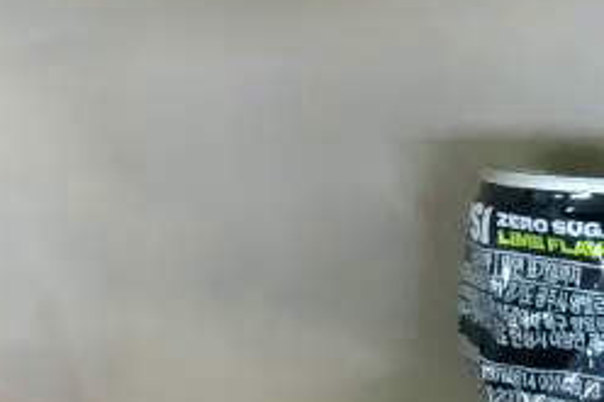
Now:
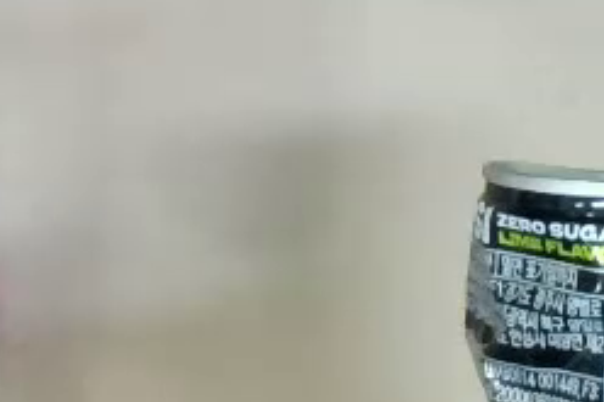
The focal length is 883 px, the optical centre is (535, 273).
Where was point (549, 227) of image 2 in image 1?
moved
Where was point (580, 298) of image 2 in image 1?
moved
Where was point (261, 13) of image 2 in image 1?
[372, 39]
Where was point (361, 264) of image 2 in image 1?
out of view
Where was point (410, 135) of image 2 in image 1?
hidden
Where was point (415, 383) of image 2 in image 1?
out of view
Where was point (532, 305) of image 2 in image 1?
moved
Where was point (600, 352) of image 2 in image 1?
moved
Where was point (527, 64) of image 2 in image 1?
out of view
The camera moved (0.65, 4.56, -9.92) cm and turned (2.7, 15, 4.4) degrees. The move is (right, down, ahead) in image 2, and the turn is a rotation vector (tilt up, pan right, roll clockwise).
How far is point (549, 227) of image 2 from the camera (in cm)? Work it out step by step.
Same point in image 1: it moved, so can't triangulate
Depth ≈ 13.1 cm
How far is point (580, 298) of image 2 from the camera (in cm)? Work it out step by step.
Same point in image 1: it moved, so can't triangulate
Depth ≈ 13.1 cm
